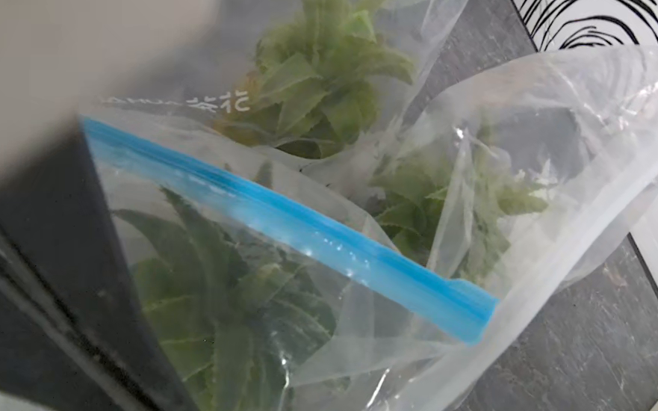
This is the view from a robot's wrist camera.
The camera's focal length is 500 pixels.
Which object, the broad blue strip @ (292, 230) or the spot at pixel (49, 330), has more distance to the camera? broad blue strip @ (292, 230)
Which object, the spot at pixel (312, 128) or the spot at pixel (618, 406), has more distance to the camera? spot at pixel (618, 406)
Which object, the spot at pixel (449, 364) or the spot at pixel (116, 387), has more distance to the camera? spot at pixel (449, 364)
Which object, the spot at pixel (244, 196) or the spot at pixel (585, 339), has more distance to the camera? spot at pixel (585, 339)
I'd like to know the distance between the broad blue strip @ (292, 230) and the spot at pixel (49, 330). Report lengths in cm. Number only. 7.7
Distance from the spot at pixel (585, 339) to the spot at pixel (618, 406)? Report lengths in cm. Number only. 6.8
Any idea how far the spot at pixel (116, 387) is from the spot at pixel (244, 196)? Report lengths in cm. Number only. 7.3
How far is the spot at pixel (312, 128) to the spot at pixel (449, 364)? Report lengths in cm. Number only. 15.2
